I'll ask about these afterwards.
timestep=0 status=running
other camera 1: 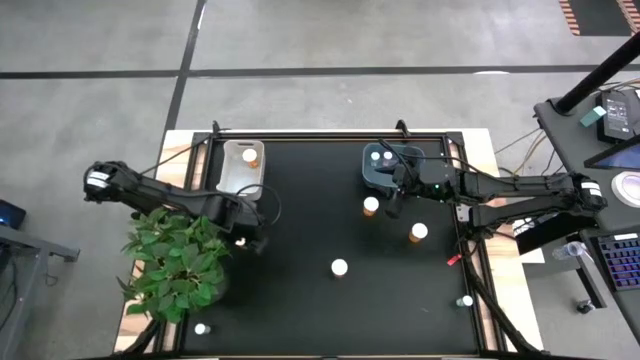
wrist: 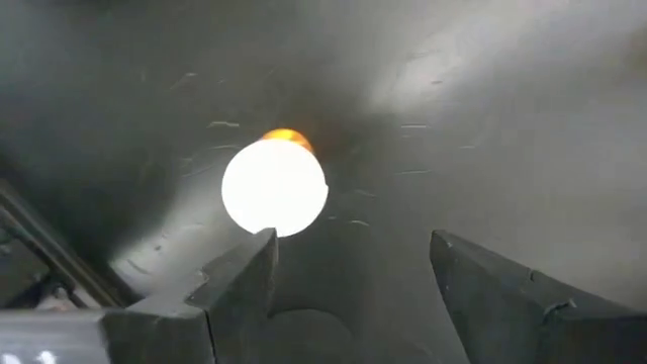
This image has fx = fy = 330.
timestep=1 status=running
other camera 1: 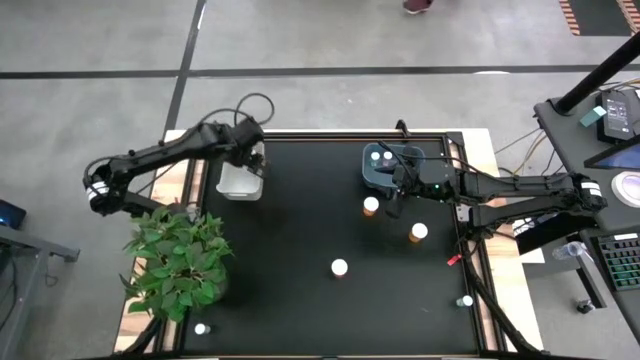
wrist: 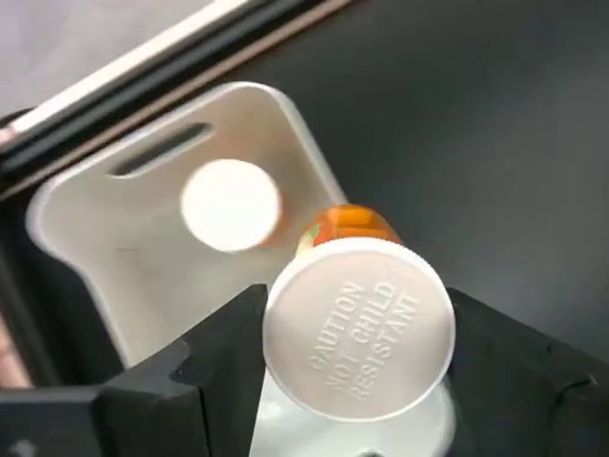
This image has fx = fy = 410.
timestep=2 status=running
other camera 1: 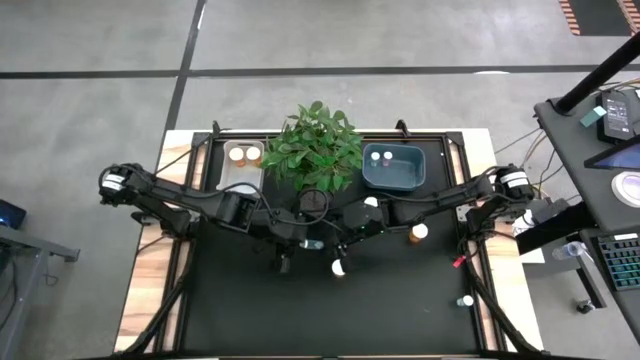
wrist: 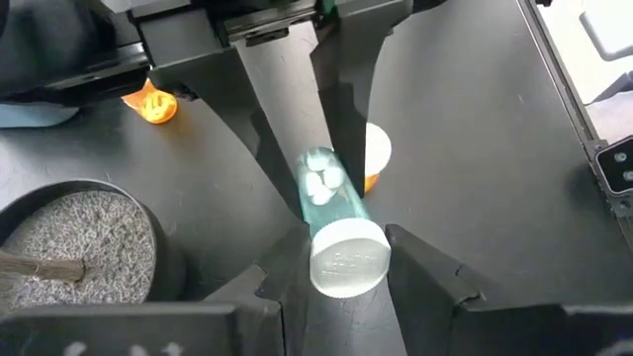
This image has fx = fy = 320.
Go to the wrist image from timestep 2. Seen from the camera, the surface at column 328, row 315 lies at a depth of 274 mm.
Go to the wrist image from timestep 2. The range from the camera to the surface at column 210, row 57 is 101 mm.
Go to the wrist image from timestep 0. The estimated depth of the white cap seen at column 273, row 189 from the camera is 143 mm.
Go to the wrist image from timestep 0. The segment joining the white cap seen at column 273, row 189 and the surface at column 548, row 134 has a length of 183 mm.
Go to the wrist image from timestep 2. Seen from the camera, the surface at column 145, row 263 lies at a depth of 208 mm.
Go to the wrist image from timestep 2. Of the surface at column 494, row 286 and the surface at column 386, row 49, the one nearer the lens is the surface at column 494, row 286.
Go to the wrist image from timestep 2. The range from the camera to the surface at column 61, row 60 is 96 mm.
